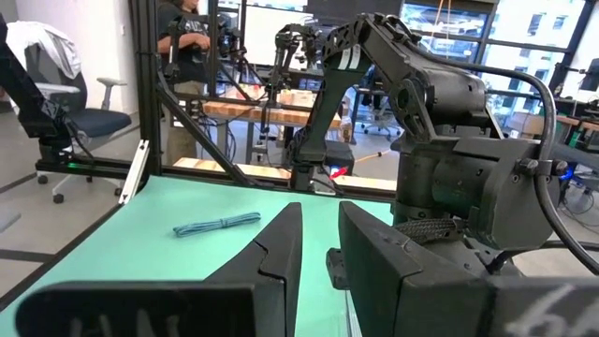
[request] please estimate depth for the spot at (25, 183)
Report lengths in centimetres.
[reply] 228.9
[request] Taking 30 cm as the threshold, is the spot at (322, 109) beyond it from the camera?
[reply] Yes
[request] I want to know how far the spot at (322, 109) is from the spot at (25, 183). Report lengths in centimetres.
[reply] 271.9
[request] From the camera, how far is the spot at (27, 240) (centimetres)?
[reply] 171.0
[request] How far does the camera sit from the spot at (192, 227) (centimetres)?
[reply] 54.1
[request] What distance is the spot at (430, 289) from the camera at (centimetres)?
[reply] 5.0
